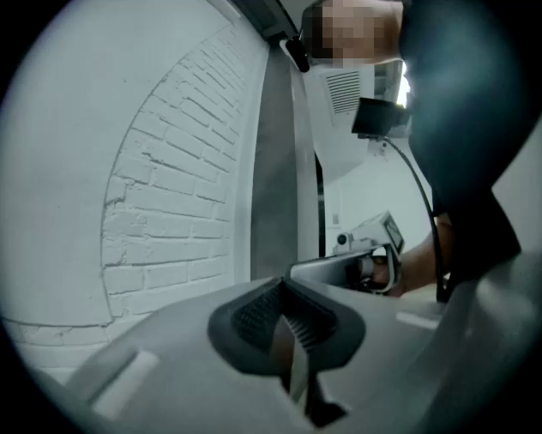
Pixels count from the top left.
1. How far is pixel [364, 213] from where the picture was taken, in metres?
Looks like 2.937 metres.
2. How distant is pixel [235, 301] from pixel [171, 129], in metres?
They're about 0.449 metres apart.
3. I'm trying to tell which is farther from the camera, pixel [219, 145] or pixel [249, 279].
The farther one is pixel [249, 279].
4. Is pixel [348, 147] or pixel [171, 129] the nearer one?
Pixel [171, 129] is in front.
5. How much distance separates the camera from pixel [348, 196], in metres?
3.205 metres from the camera.
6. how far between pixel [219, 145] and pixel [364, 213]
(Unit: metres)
approx 3.622 metres
